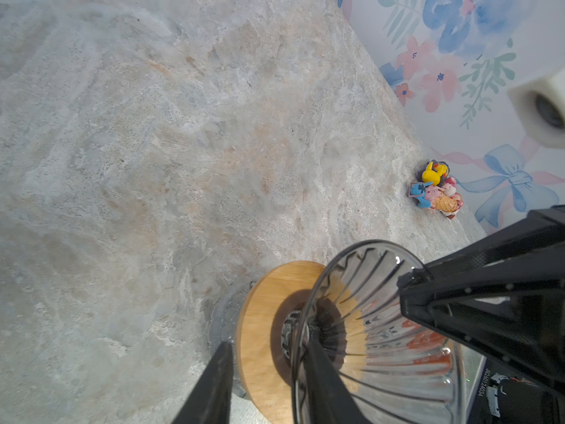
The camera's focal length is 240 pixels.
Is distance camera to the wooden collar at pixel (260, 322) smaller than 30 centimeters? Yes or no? yes
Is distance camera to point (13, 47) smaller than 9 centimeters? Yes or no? no
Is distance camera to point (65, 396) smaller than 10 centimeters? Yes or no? no
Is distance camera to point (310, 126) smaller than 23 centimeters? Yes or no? no
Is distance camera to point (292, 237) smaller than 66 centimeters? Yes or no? yes
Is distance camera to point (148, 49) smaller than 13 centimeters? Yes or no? no
